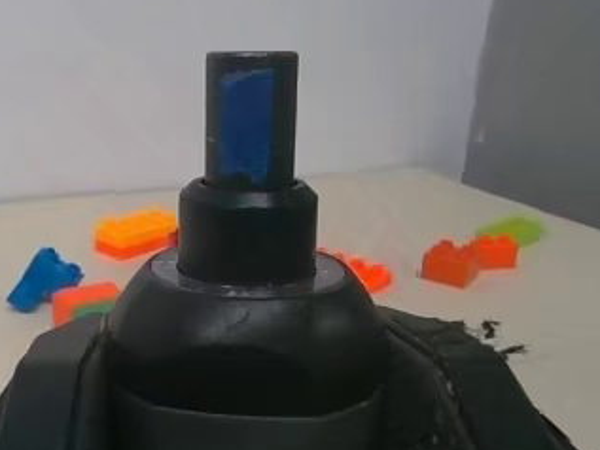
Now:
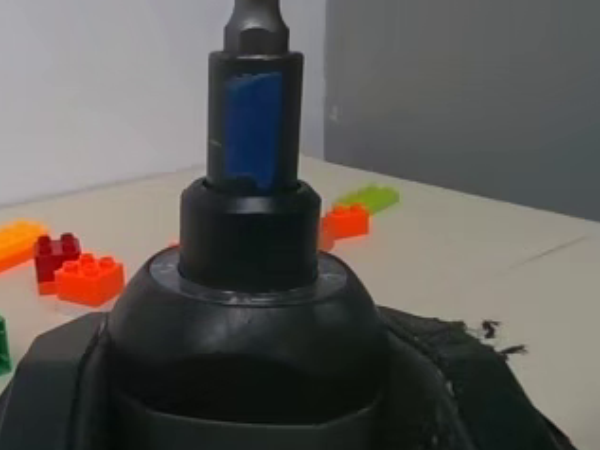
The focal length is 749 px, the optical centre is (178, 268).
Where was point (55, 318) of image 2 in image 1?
hidden
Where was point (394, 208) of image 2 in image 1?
[542, 244]
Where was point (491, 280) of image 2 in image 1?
out of view
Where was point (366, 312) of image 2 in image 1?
on the gripper
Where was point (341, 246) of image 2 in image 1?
[484, 277]
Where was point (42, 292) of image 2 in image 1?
hidden
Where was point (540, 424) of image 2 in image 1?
on the gripper
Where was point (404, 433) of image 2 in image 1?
on the gripper
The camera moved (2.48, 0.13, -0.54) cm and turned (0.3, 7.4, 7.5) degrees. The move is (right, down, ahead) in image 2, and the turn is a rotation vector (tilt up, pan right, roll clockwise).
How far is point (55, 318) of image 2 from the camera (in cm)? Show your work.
Match in image 1: hidden, so can't triangulate
Estimated depth ~ 45.9 cm
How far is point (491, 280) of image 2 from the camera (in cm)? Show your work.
Match in image 1: out of view, so can't triangulate
Estimated depth ~ 48.4 cm
